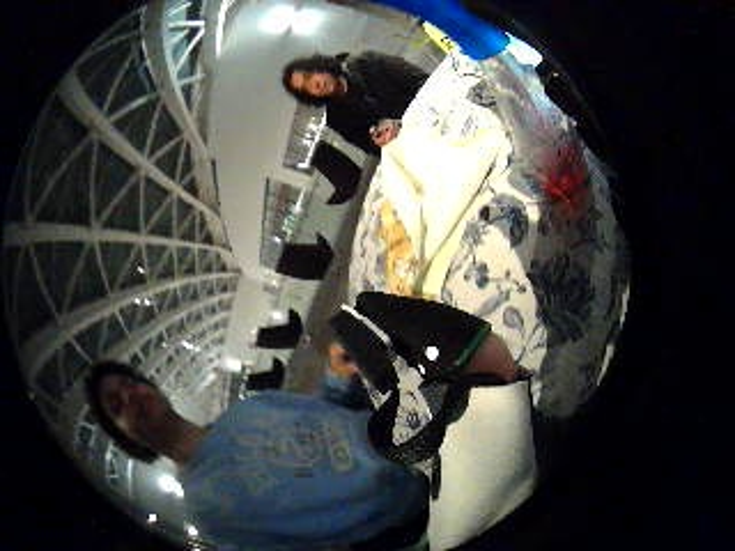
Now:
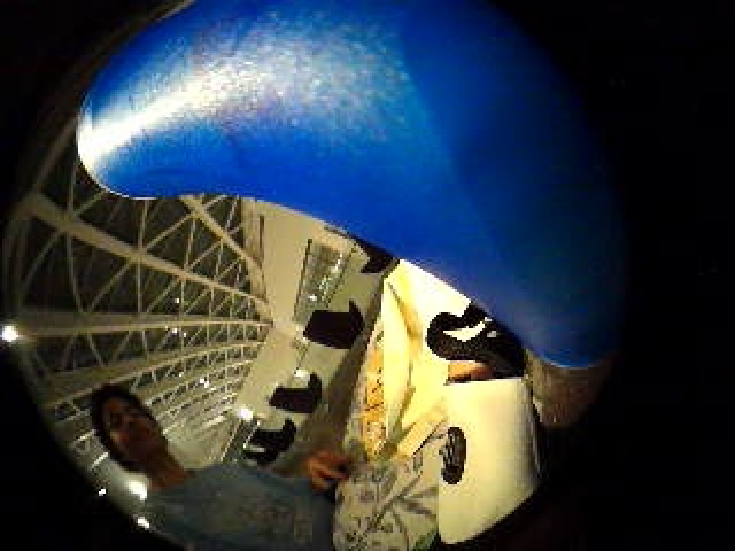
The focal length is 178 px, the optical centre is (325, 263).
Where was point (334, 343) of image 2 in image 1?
[306, 275]
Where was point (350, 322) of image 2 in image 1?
[319, 253]
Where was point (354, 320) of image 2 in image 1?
[323, 250]
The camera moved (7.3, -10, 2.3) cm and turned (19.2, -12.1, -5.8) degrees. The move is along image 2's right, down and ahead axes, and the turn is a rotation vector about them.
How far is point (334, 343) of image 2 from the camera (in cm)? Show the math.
Match in image 1: (306, 275)
Lens distortion: small
Without the rotation = (306, 275) rotated by (-19.2, 12.1, 5.8) degrees = (340, 339)
Parallax in x = 340 - 334 = 6 px, too small to triangulate
Estimated depth ~ 200.5 cm
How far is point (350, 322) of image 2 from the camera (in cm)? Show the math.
Match in image 1: (319, 253)
Lens distortion: small
Without the rotation = (319, 253) rotated by (-19.2, 12.1, 5.8) degrees = (356, 316)
Parallax in x = 356 - 350 = 6 px, too small to triangulate
Estimated depth ~ 221.9 cm
